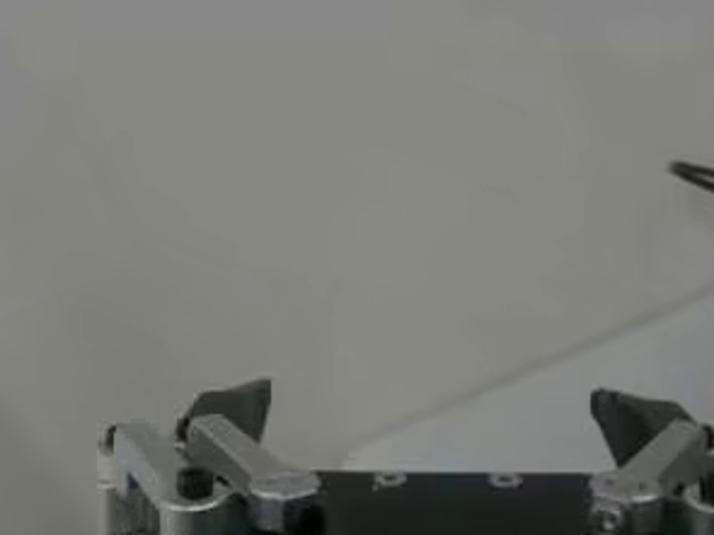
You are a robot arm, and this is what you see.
the spot at pixel (175, 10) range from camera (metres):
0.589
nearer item, the spot at pixel (686, 398) vs the spot at pixel (90, 308):
spot at pixel (686, 398)
camera range to the spot at pixel (686, 286) (metres):
0.660
the spot at pixel (185, 381) depth estimate (metres):
0.689
